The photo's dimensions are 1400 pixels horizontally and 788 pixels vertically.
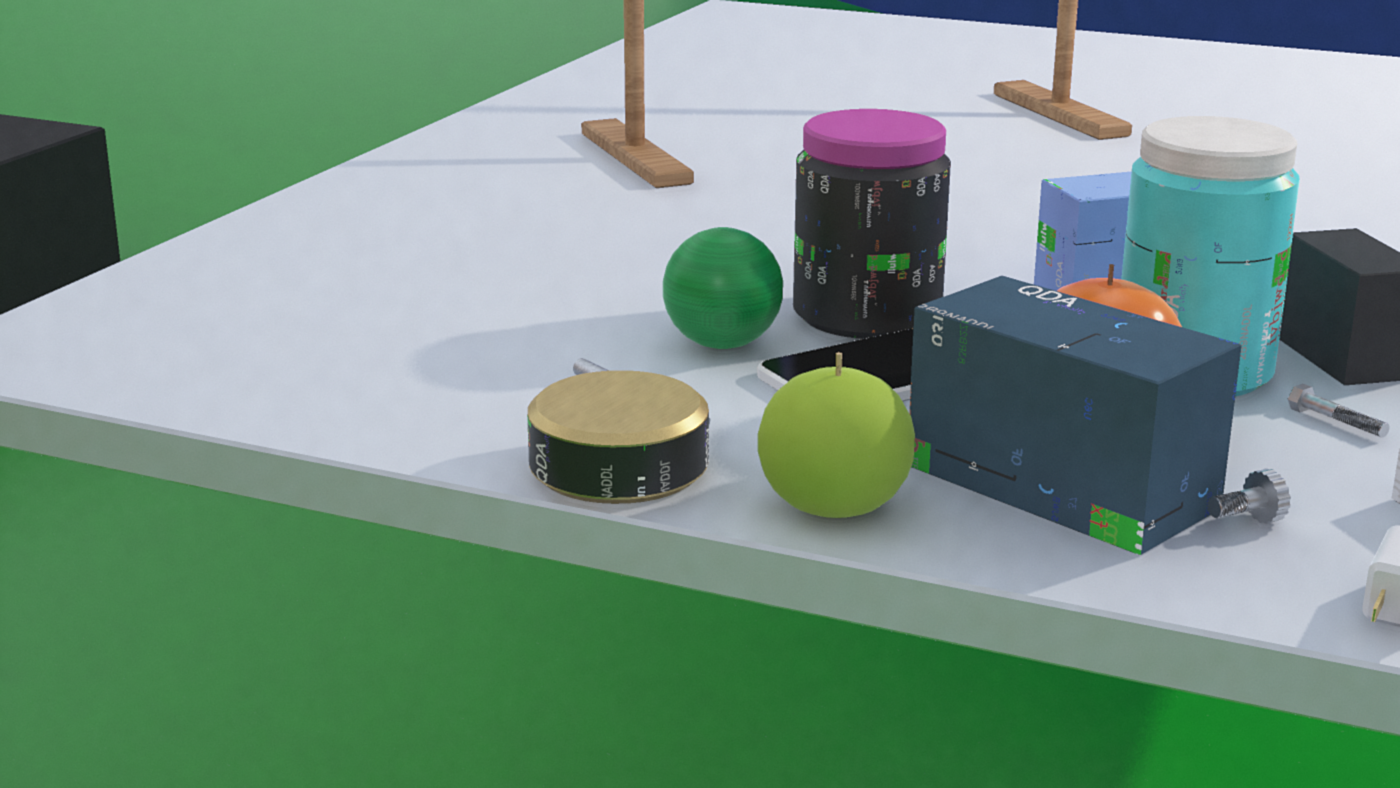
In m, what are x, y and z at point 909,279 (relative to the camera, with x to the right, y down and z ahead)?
(0.116, -0.063, 1.046)

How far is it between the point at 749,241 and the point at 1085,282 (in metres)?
0.19

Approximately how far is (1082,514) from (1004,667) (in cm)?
111.4

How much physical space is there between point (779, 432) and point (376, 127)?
322.1 cm

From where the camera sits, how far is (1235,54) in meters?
1.75

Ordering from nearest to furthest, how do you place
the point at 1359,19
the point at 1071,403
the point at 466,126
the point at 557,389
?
the point at 1071,403 < the point at 557,389 < the point at 466,126 < the point at 1359,19

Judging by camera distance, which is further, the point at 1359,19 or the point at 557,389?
the point at 1359,19

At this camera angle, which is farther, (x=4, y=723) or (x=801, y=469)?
(x=4, y=723)

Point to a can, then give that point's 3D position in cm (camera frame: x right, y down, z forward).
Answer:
(618,436), at (-3.7, 1.9, 84.9)

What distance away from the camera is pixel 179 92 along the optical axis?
4195 millimetres

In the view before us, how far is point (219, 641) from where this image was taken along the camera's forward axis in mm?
1957

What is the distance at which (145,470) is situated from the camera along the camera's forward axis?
37.59 inches

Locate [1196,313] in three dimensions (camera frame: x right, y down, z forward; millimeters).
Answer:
(252, -41, 960)

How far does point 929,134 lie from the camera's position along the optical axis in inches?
40.68

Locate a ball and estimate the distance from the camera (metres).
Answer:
[722,288], 1.005 metres

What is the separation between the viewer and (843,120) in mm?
1061

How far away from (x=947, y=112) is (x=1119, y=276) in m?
0.47

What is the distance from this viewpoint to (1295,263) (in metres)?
1.04

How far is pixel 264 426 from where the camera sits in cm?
94.4
